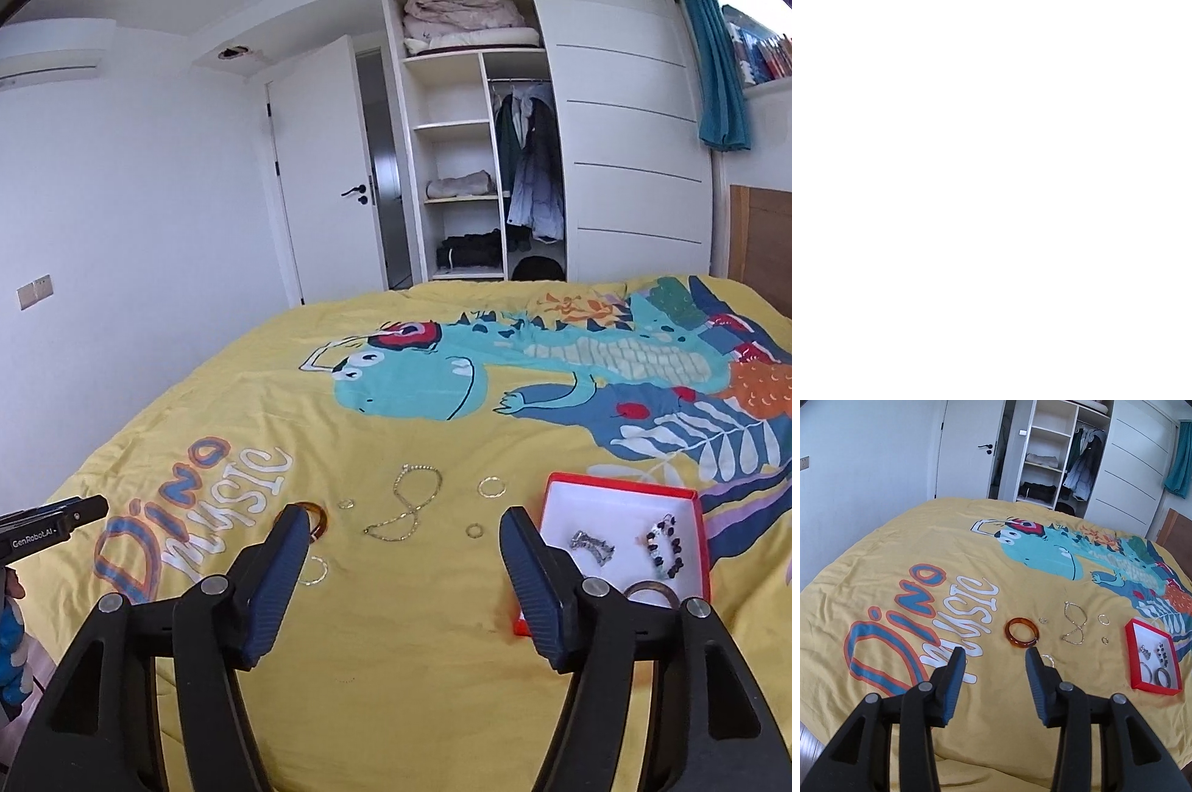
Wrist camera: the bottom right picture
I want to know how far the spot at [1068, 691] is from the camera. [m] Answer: The distance from the camera to the spot at [1068, 691] comes out to 0.069m.
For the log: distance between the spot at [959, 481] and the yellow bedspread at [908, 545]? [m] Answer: The Euclidean distance from the spot at [959, 481] to the yellow bedspread at [908, 545] measures 1.662m.
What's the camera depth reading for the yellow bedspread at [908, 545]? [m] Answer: From the lens, the yellow bedspread at [908, 545] is about 0.577m away.
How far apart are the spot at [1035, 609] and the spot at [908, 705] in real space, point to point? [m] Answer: The vector from the spot at [1035, 609] to the spot at [908, 705] has a length of 0.404m.
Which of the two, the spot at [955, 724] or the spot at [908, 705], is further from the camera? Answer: Of the spot at [955, 724] and the spot at [908, 705], the one sitting further away is the spot at [955, 724].
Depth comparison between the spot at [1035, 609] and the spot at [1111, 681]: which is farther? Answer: Between the spot at [1035, 609] and the spot at [1111, 681], the object deeper in the scene is the spot at [1035, 609].
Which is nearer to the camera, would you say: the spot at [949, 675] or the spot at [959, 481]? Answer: Between the spot at [949, 675] and the spot at [959, 481], the one more in the foreground is the spot at [949, 675].
